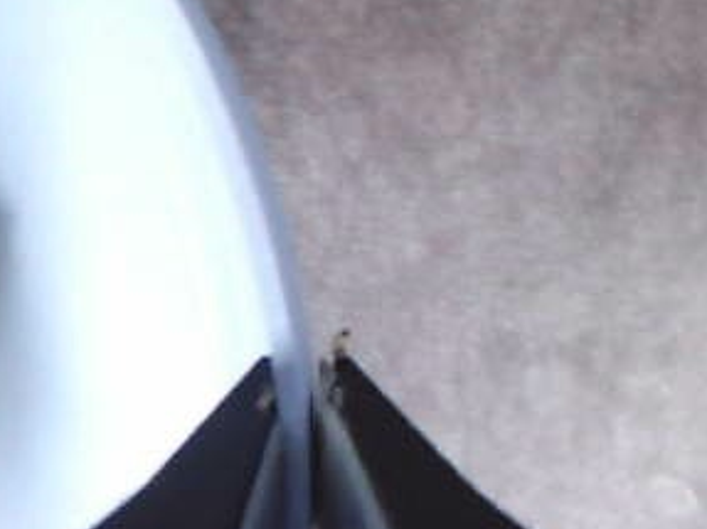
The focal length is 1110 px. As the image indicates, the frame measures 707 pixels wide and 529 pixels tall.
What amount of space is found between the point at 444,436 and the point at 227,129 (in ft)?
0.465

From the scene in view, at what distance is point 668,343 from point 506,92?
0.057 meters

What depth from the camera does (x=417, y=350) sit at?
24.2cm

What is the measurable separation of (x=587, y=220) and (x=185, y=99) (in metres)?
0.101

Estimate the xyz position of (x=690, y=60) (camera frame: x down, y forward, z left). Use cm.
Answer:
(-3.7, 20.1, -6.1)

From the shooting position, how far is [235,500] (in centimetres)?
9.5

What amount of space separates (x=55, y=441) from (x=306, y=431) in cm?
7.0

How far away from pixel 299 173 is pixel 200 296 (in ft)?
0.328

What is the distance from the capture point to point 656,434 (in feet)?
0.720

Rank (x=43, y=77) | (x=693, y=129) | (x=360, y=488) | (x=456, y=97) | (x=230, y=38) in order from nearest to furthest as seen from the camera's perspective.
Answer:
1. (x=360, y=488)
2. (x=43, y=77)
3. (x=693, y=129)
4. (x=456, y=97)
5. (x=230, y=38)

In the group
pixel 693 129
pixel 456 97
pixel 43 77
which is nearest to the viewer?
pixel 43 77

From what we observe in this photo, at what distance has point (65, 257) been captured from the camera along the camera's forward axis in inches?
6.43

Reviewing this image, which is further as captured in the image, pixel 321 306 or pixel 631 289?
pixel 321 306

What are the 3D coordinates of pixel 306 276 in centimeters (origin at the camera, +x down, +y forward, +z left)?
(0.3, 25.2, 1.1)

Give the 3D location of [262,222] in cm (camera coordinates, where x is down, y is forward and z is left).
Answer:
(-0.4, 11.6, 1.0)

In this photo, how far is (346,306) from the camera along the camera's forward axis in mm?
249

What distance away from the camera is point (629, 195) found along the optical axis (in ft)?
0.695

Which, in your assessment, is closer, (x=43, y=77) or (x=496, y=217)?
(x=43, y=77)

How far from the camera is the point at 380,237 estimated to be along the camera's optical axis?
241 mm

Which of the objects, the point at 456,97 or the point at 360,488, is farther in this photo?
the point at 456,97

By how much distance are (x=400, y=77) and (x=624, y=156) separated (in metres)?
0.049

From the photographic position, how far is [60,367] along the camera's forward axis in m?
0.170

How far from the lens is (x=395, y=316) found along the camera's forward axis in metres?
0.243
